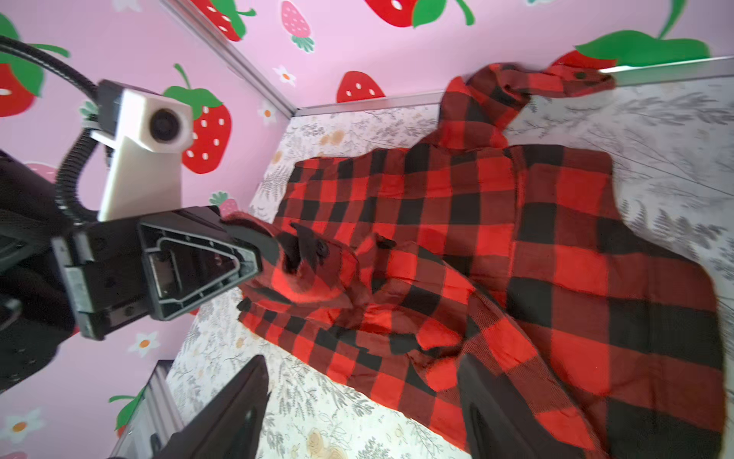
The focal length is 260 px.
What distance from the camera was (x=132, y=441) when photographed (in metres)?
0.60

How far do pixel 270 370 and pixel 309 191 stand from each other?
31.8 cm

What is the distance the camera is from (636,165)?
0.872 feet

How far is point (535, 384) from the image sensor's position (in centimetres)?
23.6

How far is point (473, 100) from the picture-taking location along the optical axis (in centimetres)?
36.4

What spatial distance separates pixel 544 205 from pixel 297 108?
0.69 meters

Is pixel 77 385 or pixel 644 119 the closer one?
pixel 644 119

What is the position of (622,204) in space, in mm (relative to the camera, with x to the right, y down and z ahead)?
(265, -18, 261)

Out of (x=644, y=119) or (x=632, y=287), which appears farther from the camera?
(x=644, y=119)

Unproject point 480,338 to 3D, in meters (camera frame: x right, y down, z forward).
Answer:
(0.118, 0.108, 0.257)

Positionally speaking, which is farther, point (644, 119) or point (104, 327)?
point (644, 119)

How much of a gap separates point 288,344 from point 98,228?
348mm

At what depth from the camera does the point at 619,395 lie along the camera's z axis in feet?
0.68

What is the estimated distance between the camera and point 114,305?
0.458 feet

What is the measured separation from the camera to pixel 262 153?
750 mm

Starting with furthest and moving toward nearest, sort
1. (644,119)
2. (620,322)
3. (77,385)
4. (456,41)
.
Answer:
(77,385)
(456,41)
(644,119)
(620,322)

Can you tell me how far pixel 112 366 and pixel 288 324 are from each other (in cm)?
49.6

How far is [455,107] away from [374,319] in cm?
29.7

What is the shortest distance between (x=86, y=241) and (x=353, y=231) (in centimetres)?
32.9

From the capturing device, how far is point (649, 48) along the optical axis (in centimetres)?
29.2

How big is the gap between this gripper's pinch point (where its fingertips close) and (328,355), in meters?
0.32

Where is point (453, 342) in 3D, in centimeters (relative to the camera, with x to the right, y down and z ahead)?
(9.7, 11.9, 27.4)

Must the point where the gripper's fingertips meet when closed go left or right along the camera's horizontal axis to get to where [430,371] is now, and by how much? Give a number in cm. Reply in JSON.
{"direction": "right", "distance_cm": 7.5}

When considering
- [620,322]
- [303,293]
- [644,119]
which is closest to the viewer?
[303,293]

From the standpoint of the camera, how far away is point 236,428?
0.07m

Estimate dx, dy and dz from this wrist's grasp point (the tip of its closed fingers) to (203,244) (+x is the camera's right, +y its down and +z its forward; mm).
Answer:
(-89, -39, 51)

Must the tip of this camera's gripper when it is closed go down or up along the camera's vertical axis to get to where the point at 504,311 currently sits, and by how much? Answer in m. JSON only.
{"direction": "down", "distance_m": 0.033}
